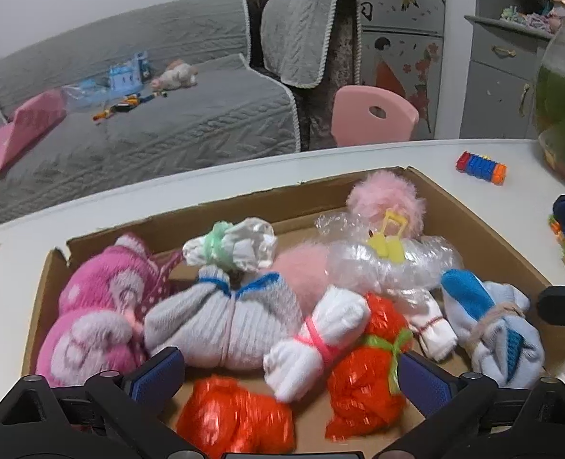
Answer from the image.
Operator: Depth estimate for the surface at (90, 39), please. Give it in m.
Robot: 1.189 m
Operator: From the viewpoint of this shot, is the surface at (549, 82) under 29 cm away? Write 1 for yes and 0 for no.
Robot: 0
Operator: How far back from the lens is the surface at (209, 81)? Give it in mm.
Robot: 1184 mm
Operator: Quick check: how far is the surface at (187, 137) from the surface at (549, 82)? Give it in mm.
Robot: 896 mm
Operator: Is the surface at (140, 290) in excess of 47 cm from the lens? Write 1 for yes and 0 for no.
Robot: 0
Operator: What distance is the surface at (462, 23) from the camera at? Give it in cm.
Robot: 110.2 cm
